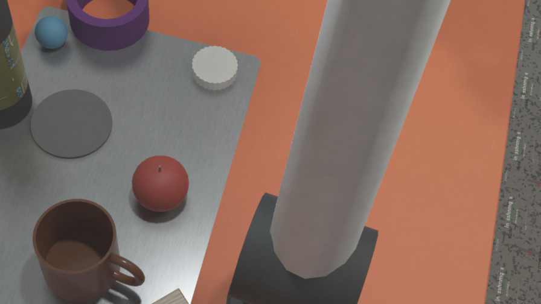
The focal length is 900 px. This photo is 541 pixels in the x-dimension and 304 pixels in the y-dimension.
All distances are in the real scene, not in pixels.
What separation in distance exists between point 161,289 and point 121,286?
0.043 m

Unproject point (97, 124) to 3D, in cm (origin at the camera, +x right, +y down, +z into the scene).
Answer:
(-20.5, -3.3, 106.8)

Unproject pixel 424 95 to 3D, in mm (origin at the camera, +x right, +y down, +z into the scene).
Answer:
(195, -72, 1137)

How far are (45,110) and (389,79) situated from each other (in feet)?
1.877

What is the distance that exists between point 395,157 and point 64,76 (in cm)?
41.4

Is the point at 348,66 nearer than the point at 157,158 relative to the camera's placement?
Yes

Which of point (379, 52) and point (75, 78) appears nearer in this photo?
point (379, 52)

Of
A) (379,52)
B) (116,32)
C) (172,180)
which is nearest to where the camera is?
(379,52)

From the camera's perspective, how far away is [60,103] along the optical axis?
1.078m

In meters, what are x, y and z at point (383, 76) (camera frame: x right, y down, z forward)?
(0.077, -0.051, 0.616)

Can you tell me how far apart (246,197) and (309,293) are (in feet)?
0.853

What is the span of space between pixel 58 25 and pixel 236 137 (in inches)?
10.12

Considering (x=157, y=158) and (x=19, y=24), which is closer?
(x=157, y=158)

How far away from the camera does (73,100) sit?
108.2 cm

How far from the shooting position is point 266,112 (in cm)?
110.3

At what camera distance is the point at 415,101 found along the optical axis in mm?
1131

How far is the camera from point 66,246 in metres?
0.987

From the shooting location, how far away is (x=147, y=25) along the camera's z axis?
114.2 cm

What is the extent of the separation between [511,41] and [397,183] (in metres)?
0.277

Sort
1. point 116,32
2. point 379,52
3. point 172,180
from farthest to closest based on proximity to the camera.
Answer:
1. point 116,32
2. point 172,180
3. point 379,52

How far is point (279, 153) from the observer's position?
1076 millimetres

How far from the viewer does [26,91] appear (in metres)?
1.044

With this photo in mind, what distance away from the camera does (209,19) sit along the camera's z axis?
1.168 meters
